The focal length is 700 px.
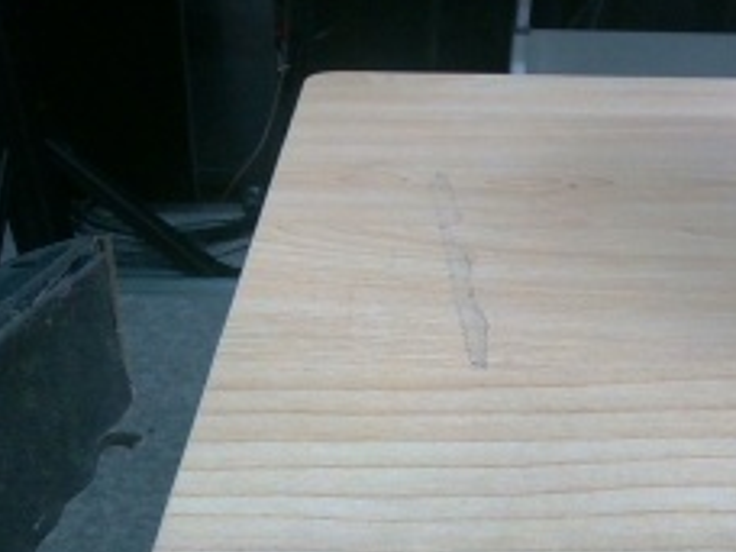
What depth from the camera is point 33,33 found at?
48.29 inches

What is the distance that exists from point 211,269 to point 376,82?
0.86 m

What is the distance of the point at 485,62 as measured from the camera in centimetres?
164.1

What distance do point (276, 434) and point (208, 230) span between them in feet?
4.33

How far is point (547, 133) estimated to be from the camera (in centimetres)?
39.6

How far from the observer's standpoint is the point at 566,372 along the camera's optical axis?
214 mm

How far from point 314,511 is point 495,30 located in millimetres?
1592

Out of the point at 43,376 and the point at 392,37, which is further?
the point at 392,37

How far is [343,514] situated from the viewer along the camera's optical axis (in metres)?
0.17

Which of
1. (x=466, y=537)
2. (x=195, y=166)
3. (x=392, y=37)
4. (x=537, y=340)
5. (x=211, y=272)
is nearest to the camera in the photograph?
(x=466, y=537)

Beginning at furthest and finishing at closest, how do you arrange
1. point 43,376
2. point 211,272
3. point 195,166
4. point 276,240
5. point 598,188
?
point 195,166 > point 211,272 > point 598,188 > point 276,240 > point 43,376

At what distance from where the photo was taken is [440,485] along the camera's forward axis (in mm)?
177

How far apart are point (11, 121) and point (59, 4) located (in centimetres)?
23.6

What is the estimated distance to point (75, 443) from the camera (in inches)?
3.32

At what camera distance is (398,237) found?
0.29m

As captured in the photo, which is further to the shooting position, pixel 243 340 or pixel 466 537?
pixel 243 340

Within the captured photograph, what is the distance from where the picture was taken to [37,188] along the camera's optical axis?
124.3cm

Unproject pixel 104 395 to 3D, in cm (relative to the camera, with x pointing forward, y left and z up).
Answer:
(9.1, 3.3, -1.5)

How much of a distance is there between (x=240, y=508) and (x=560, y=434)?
0.09m

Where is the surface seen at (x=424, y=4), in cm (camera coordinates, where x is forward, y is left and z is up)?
(155.3, -12.9, 61.4)

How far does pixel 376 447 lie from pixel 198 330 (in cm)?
104.1

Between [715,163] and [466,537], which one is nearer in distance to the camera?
[466,537]

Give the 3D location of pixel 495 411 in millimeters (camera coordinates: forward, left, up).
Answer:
(200, -36, -38)
